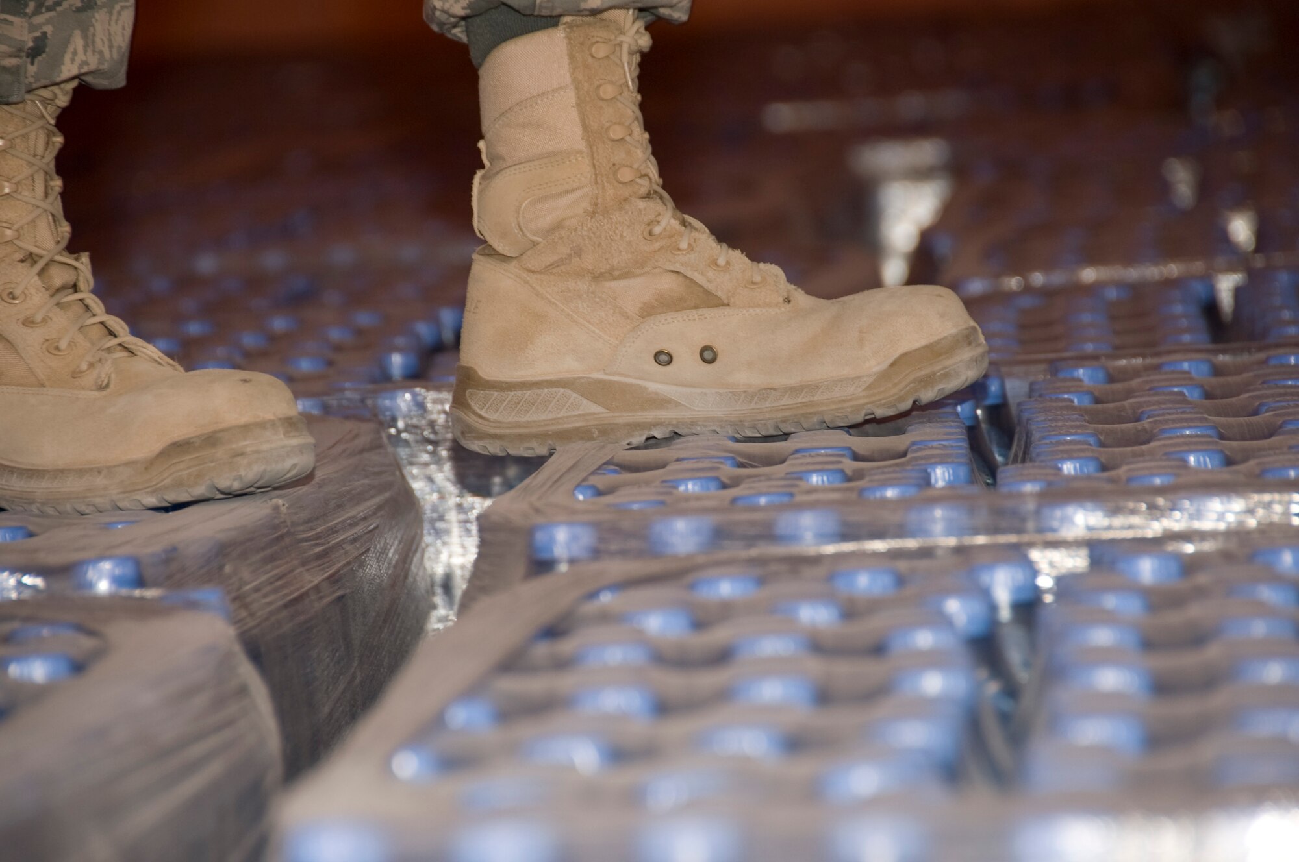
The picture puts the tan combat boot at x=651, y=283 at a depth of 42.5 inches.
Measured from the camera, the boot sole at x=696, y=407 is 42.4 inches away.
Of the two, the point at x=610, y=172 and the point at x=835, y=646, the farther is the point at x=610, y=172.
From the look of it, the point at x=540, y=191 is 42.2 inches from the camera.
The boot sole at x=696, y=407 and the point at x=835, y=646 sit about 12.5 inches from each other.
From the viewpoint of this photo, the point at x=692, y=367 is 42.3 inches away.
